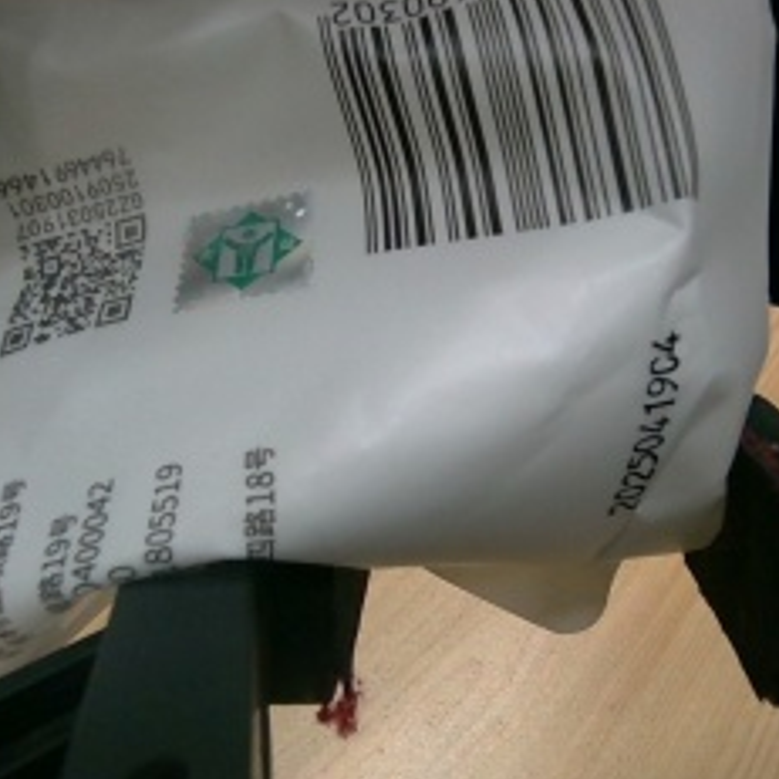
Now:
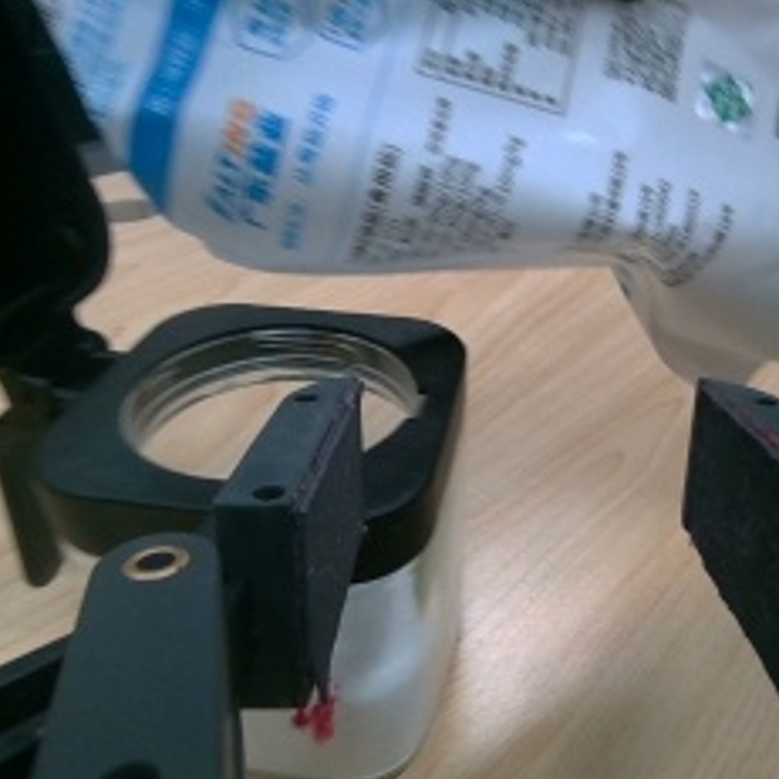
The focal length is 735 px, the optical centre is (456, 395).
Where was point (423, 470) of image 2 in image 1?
out of view
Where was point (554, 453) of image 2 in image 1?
[399, 662]
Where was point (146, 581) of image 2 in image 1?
on the gripper
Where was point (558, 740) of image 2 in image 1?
out of view
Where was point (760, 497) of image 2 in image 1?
on the gripper
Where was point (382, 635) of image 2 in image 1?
out of view
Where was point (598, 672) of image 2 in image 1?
out of view
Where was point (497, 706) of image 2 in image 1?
out of view
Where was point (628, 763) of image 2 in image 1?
out of view
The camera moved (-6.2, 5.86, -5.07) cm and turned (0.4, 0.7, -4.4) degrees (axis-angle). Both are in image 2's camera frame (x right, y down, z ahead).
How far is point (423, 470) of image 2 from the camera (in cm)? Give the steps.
In image 1: out of view, so can't triangulate
Depth ≈ 12.8 cm
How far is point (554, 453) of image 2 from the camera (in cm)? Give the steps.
In image 1: (399, 662)
Lens distortion: small
With the camera's turn undone = (399, 662) rotated by (-0.4, -0.7, 4.4) degrees = (369, 663)
Shift in y = 663 - 453 = 210 px
Pixels from centre = 663 - 395 = 268 px
Depth = (focal length · move down - pixels from centre · move ahead) / shift = (735 · 5.86 - 268 · (-5.07)) / 210 = (4307.1 - (-1358.76)) / 210 = 5665.86 / 210 = 27.0 cm
